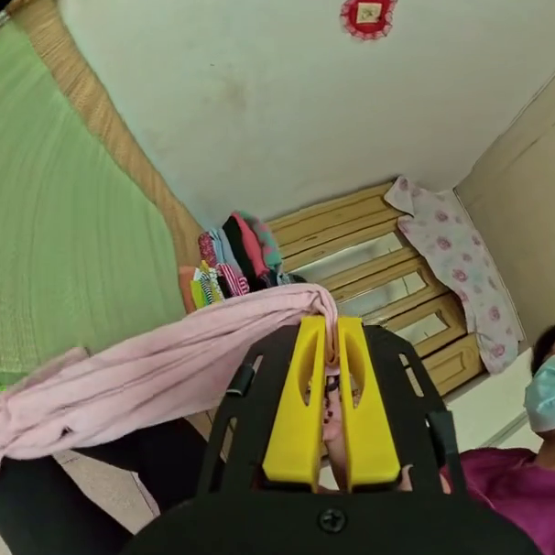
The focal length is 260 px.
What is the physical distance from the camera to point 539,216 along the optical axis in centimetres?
198.4

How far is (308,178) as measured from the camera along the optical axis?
2411 millimetres

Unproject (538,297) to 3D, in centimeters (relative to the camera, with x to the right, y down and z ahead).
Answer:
(317.7, 8.3, 211.5)

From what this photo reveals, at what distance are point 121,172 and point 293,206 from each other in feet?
6.30

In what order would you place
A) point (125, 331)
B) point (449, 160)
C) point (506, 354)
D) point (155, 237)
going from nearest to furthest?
point (125, 331)
point (155, 237)
point (506, 354)
point (449, 160)

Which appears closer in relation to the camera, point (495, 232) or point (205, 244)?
point (205, 244)

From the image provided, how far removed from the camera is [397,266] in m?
2.51

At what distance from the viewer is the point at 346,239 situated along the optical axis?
262.3 cm

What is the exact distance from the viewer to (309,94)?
152.9cm

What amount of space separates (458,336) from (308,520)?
2836 millimetres

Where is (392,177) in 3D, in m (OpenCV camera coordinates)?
(1.295, -1.241, 2.783)

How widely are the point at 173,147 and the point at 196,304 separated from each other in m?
1.06

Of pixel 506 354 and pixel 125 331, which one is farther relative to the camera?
pixel 506 354

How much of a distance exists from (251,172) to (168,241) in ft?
3.23

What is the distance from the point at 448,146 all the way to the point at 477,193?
43.76 inches

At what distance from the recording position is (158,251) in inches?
50.12

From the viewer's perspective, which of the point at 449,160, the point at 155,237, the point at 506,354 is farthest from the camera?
the point at 449,160

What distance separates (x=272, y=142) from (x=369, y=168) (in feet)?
3.91

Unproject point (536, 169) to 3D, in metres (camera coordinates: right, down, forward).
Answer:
(2.877, -1.482, 1.908)

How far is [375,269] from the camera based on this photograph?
2.53m

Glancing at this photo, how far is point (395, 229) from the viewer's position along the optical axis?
2.61 m

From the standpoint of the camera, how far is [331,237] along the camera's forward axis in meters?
2.65

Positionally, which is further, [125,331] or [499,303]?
[499,303]
